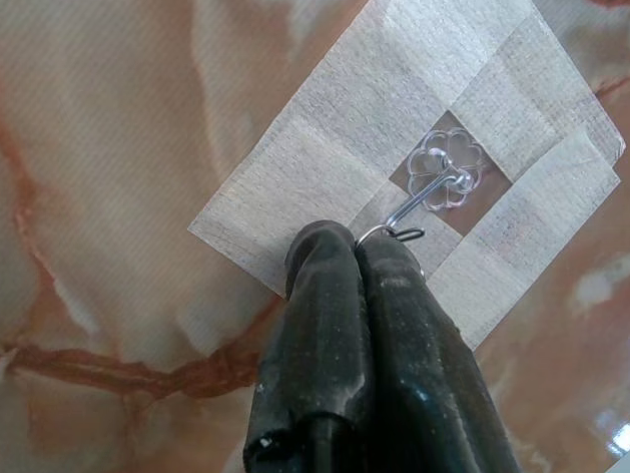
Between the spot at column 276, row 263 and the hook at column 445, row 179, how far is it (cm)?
Approximately 5.4cm.

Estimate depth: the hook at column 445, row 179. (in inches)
4.6in from the camera.

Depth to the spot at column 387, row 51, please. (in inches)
It's 3.9in away.

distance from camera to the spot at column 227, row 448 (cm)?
About 14.0cm.

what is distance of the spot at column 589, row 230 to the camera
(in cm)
Estimated at 13.7cm.

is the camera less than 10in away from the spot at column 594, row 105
yep

